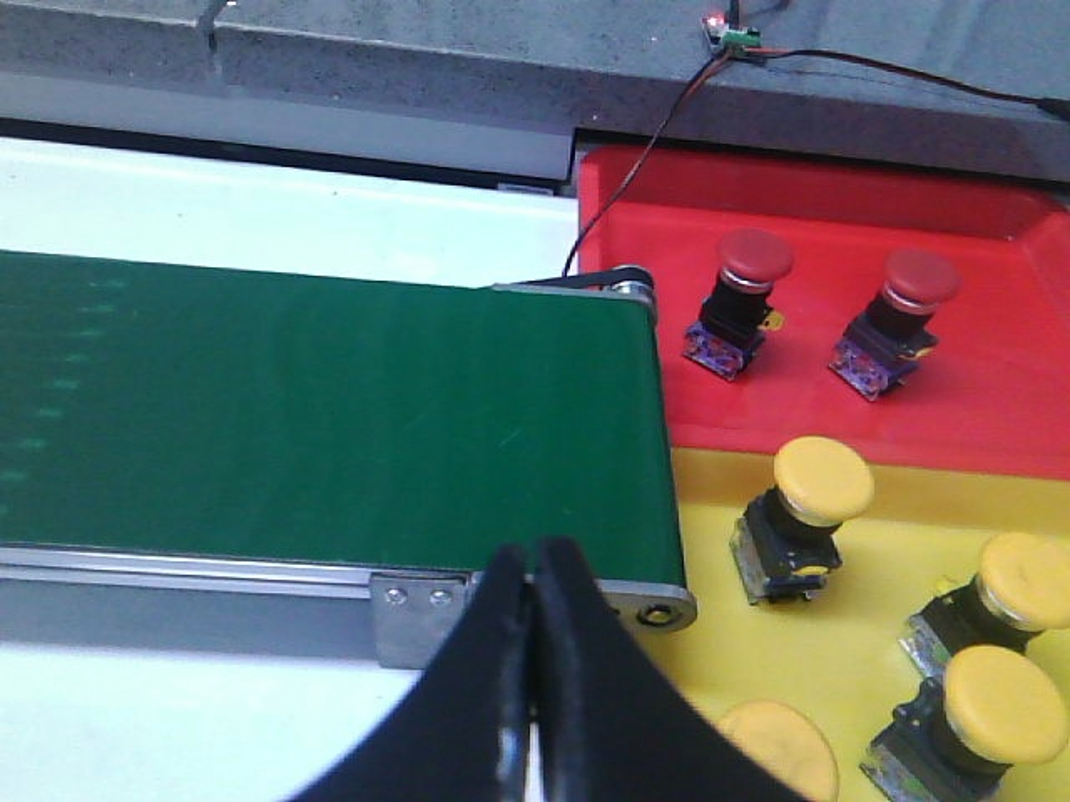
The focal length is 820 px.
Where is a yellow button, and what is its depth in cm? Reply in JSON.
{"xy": [1005, 709], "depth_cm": 26.0}
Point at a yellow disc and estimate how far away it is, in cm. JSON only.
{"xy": [1024, 572], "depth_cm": 29.7}
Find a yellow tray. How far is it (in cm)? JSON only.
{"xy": [826, 655], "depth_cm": 34.7}
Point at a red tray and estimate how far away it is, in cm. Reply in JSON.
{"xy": [987, 401], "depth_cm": 45.6}
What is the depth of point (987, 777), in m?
0.276
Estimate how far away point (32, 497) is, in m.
0.288
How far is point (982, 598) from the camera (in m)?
0.304
